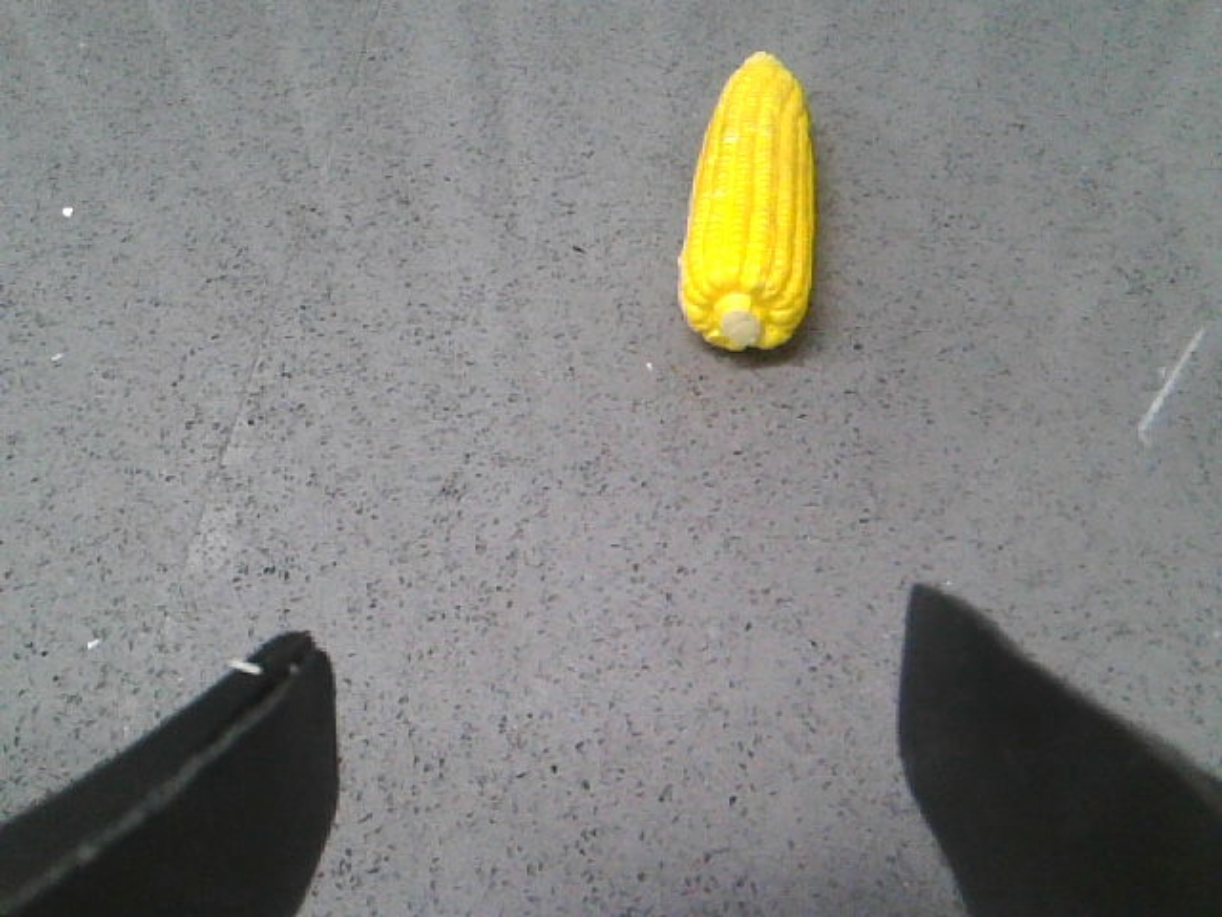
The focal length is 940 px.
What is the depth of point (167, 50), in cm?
51.1
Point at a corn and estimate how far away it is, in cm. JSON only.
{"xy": [749, 249], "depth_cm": 34.2}
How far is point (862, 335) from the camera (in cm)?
37.7
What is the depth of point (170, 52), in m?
0.510
